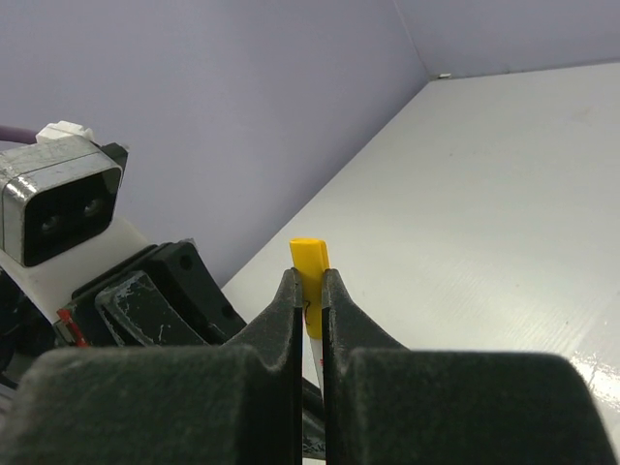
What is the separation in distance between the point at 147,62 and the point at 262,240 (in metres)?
0.375

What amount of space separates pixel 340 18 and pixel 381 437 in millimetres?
835

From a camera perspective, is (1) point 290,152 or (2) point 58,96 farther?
(1) point 290,152

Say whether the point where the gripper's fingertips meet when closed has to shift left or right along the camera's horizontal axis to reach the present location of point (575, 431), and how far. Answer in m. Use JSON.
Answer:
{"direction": "right", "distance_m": 0.022}

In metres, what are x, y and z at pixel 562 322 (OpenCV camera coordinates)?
(0.220, 0.076, 0.337)

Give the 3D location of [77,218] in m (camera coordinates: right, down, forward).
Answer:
(-0.094, -0.008, 0.149)

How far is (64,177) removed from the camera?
13.5 centimetres

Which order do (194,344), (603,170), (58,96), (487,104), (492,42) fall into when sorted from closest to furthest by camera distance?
1. (194,344)
2. (603,170)
3. (58,96)
4. (487,104)
5. (492,42)

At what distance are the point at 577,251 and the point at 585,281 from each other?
0.122ft

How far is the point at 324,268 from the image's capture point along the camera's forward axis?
0.466 feet

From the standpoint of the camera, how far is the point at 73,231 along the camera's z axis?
151 mm

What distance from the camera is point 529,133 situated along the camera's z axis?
0.536 m

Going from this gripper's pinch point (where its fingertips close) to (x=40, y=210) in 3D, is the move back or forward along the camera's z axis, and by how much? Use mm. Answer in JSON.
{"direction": "back", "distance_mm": 18}

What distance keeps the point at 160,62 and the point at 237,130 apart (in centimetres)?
16.5

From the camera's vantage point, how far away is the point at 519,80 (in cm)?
64.2

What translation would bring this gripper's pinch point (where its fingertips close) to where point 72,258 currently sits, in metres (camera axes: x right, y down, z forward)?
(-0.100, -0.007, 0.006)

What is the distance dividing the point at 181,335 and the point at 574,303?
343 mm

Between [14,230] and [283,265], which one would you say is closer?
[14,230]

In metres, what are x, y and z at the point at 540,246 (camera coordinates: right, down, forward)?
(0.238, 0.009, 0.402)

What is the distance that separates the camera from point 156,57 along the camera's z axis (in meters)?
0.603

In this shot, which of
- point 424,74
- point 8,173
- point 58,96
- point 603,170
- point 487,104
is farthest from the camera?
point 424,74

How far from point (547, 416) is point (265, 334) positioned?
2.45 inches

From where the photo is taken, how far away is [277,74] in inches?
27.81

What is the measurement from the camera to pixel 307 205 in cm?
76.2

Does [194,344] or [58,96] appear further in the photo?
[58,96]

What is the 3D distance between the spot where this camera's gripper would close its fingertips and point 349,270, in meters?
0.407

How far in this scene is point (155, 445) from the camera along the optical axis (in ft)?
0.099
